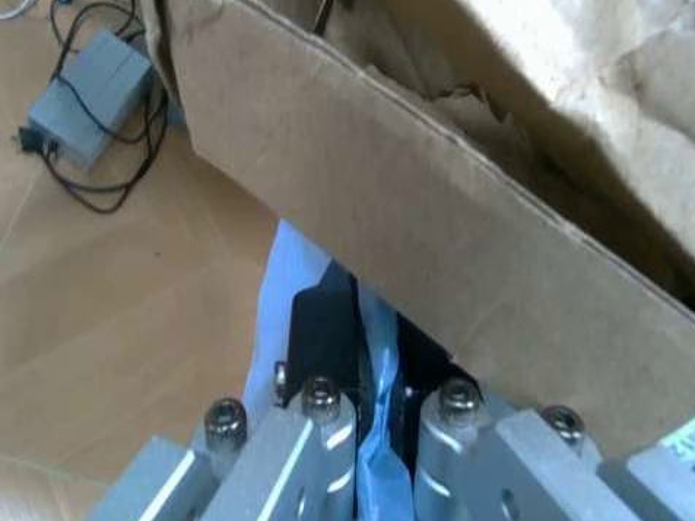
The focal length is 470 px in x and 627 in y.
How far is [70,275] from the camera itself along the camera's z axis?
848mm

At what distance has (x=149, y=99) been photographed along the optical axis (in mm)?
1054

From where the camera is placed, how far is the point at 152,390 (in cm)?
83.1

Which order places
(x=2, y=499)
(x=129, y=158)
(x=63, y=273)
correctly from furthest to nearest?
(x=129, y=158), (x=63, y=273), (x=2, y=499)

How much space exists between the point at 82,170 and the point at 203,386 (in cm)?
41.6

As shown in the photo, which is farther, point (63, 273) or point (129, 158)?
point (129, 158)

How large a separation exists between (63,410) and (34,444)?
0.056 metres

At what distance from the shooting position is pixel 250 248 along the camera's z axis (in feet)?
3.294

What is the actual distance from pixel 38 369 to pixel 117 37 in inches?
22.57

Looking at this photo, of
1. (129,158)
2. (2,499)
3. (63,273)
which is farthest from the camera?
(129,158)

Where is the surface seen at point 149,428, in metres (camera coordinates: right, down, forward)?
(-0.345, 0.219, 0.801)

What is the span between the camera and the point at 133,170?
38.40 inches

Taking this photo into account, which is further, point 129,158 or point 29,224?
point 129,158

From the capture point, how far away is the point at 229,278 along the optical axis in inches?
37.88

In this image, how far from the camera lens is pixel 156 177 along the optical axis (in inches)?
38.98

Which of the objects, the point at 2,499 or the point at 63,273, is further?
the point at 63,273

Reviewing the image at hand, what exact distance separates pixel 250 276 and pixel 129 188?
28.3 centimetres

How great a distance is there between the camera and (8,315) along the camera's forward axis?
77.8 cm

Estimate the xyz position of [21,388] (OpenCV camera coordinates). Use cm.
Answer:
(-53.9, 15.9, 74.6)

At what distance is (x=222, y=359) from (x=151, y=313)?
0.495 ft

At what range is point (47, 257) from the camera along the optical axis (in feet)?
2.759

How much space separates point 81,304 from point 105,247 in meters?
0.098

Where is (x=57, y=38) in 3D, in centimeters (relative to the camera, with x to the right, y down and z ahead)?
(-64.5, -37.0, 102.6)
